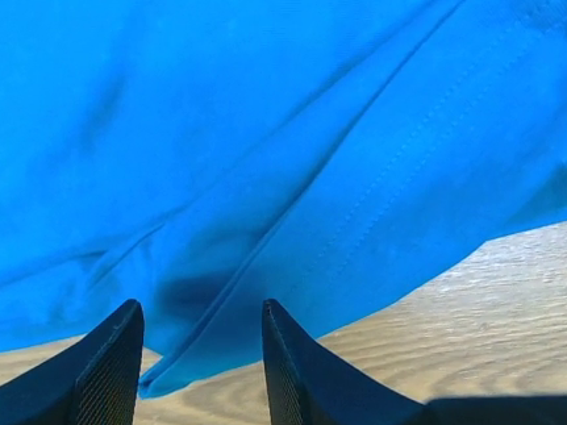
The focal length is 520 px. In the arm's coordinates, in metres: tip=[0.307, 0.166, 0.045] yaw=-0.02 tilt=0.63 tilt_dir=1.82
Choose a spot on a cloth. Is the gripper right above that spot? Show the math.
Cloth: at (57, 123)
Going straight down, the gripper lands at: (218, 280)
Offset right in the picture ≈ -0.053 m
Offset up in the picture ≈ 0.053 m
Picture right, in the arm's axes = (cos(yaw), sin(yaw)) = (cos(-0.02), sin(-0.02)) = (1.000, -0.020)
Picture up, in the arm's axes = (-sin(yaw), cos(yaw)) = (0.020, 1.000)
Move = offset right × picture right + offset up × picture up = -0.053 × (1.000, -0.020) + 0.053 × (0.020, 1.000) = (-0.052, 0.054) m
Goal = tip + move = (0.307, 0.166) + (-0.052, 0.054) = (0.255, 0.220) m
Distance to move = √((-0.052)² + 0.054²) = 0.075 m
Lined up (within 0.02 m)? 0.075 ≥ 0.02, so no
